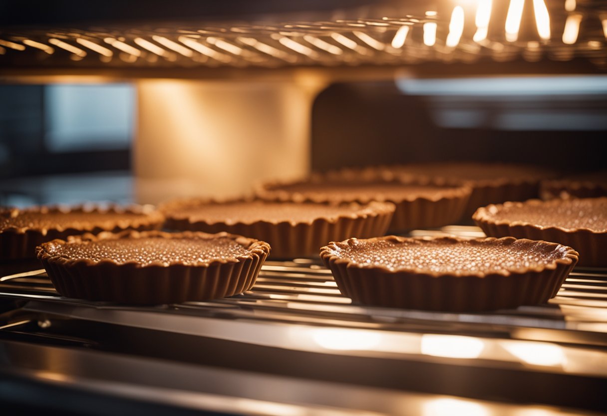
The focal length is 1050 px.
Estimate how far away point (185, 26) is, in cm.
52.2
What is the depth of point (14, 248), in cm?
55.6
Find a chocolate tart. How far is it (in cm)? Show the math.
Pixel: (448, 272)
Edge pixels: (326, 265), (568, 272)
Size in the image = √((568 − 326)² + (272 − 265)²) = 242 px
Real size ≈ 10.4 cm
Distance from the camera = focal length × real size / size in the image = 1050 × 10.4 / 242 = 45.1 cm
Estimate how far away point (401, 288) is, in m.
0.441
